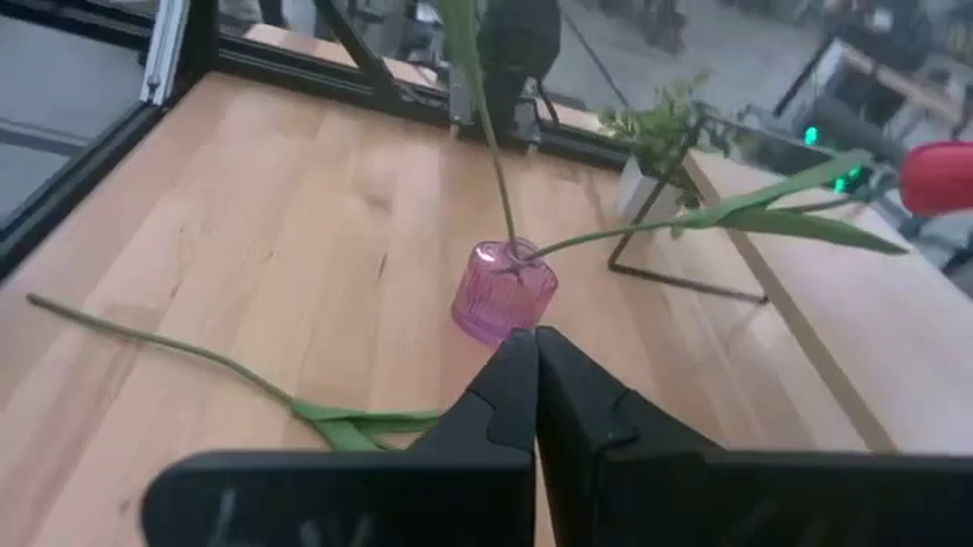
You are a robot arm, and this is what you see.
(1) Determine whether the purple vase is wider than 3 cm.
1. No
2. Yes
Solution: 2. Yes
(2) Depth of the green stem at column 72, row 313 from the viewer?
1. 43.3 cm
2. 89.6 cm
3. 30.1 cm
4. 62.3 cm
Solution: 3. 30.1 cm
